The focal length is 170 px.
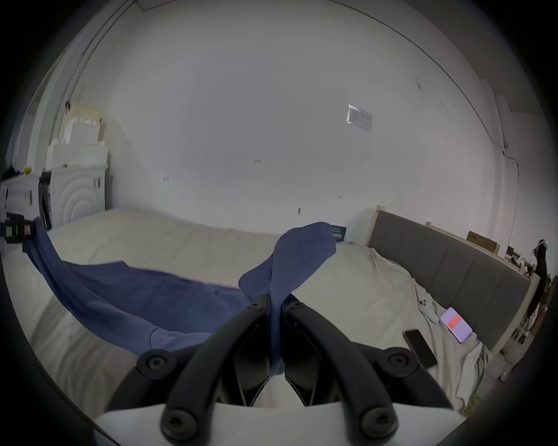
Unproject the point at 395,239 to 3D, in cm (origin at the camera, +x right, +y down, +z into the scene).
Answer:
(71.4, 9.9, 85.2)

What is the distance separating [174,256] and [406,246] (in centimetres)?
114.0

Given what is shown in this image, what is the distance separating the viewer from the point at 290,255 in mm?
122

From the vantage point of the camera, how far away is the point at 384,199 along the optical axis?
117.0cm

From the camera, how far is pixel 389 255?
870mm

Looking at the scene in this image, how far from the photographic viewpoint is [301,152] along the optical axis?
3.359 ft

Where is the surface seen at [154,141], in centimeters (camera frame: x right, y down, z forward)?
(-91.2, -60.0, 88.1)

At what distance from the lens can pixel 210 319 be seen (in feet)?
1.079

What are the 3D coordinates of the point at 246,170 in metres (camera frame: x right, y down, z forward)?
(-0.213, -0.344, 1.021)

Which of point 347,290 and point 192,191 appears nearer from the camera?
point 347,290

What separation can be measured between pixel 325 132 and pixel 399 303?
107.8 cm

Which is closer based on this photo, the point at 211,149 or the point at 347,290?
the point at 347,290

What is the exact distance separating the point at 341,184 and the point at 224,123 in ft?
2.971

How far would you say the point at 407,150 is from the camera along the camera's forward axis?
3.528 feet

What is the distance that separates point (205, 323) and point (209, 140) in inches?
40.91

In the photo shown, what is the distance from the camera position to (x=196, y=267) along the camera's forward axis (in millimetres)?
527

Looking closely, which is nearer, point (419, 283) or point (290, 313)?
point (290, 313)

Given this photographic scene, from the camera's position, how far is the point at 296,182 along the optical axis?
3.527 ft

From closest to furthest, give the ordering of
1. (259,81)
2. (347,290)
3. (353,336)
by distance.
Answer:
(353,336) → (347,290) → (259,81)

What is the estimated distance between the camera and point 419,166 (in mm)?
1123

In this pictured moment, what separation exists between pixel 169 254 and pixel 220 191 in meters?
0.587

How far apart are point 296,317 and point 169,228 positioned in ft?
3.145

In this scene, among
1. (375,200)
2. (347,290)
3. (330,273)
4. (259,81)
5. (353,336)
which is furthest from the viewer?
(375,200)
